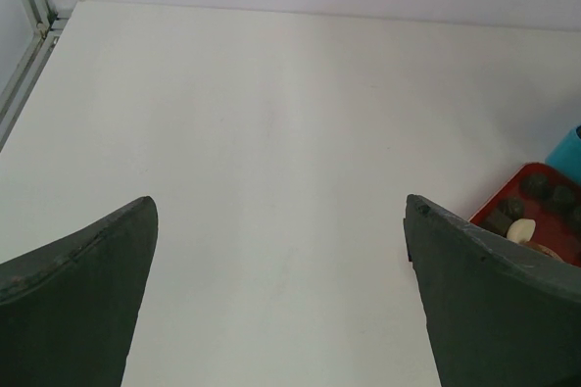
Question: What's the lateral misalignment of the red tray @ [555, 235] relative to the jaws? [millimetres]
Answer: right 297 mm

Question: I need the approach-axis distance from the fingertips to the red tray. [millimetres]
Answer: 138 mm

